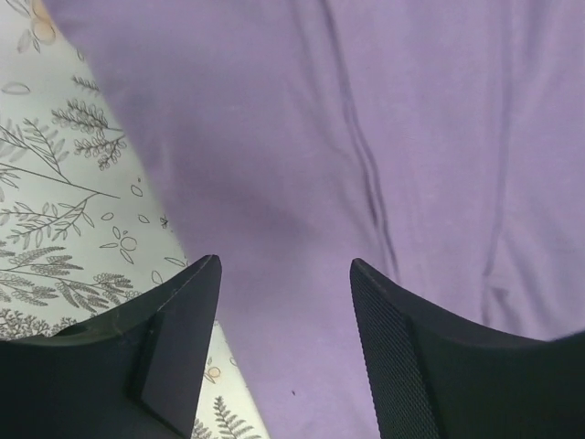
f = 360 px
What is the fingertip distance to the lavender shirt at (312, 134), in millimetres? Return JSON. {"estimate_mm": 76}
